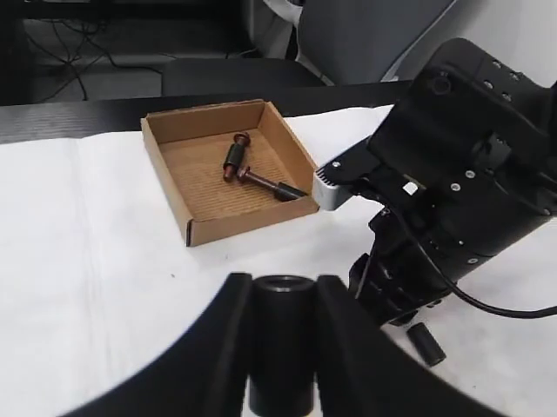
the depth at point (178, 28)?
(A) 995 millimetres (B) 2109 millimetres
B
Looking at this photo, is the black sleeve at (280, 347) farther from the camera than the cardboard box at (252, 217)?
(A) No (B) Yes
A
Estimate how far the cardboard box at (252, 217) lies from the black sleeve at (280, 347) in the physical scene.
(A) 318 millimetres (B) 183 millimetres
A
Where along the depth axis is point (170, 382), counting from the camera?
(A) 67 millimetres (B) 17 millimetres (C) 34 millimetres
A
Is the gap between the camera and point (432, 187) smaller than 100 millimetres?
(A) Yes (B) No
B
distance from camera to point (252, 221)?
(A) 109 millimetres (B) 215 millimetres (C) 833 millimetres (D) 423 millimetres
D
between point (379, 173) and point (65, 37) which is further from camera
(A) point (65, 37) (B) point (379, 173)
A
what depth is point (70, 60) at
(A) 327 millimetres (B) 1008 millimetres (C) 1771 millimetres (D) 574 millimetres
C
